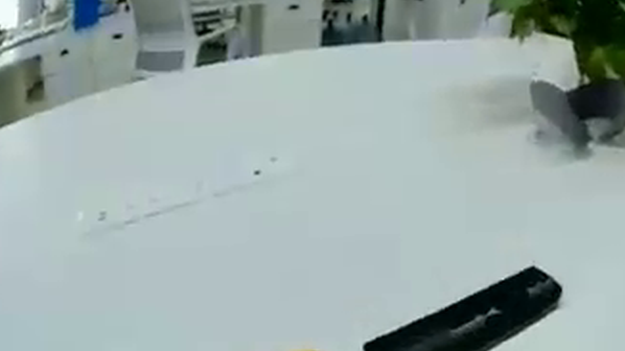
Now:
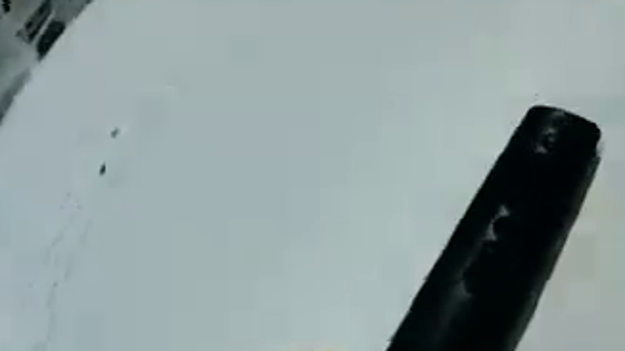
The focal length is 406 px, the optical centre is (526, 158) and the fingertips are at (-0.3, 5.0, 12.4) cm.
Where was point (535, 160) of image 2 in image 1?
[523, 293]
